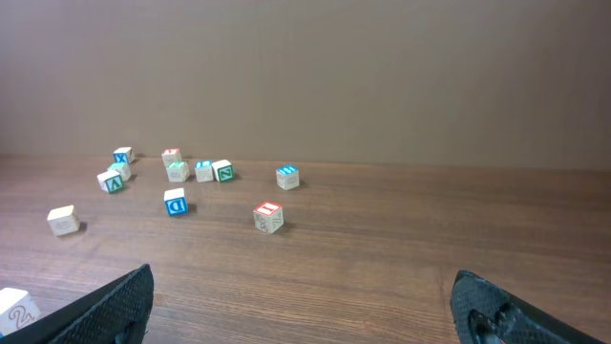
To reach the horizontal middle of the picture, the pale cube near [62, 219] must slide right.
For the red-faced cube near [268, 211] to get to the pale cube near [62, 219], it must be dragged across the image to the left.
